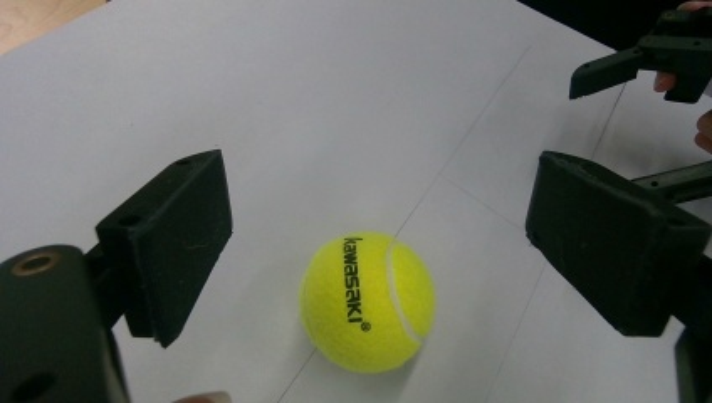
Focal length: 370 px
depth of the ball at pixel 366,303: 15.1 centimeters
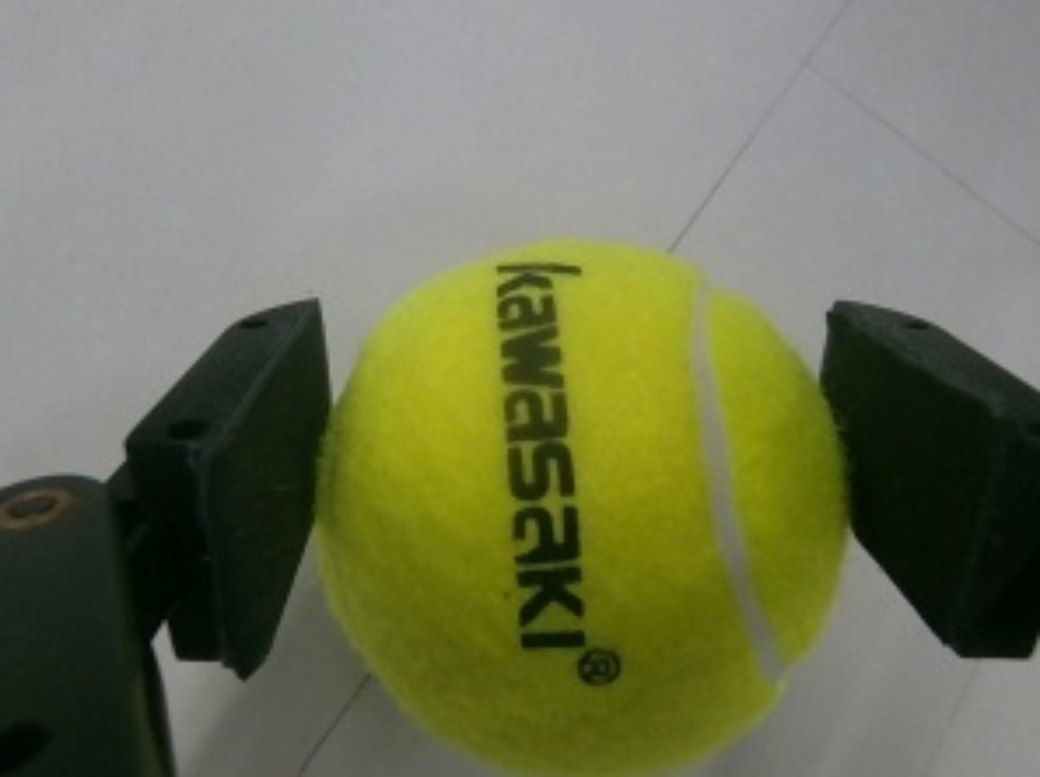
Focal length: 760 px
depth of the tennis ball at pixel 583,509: 6.3 centimeters
